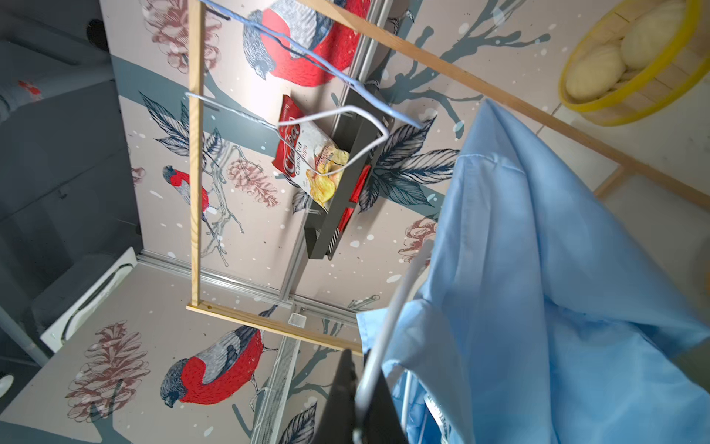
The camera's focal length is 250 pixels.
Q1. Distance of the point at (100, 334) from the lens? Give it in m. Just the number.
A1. 0.732

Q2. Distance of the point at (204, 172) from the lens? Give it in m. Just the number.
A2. 0.723

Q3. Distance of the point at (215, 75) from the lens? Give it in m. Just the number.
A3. 0.572

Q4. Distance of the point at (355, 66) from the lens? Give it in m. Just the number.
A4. 0.490

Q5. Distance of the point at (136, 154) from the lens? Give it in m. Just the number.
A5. 0.692

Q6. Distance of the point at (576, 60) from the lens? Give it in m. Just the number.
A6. 0.426

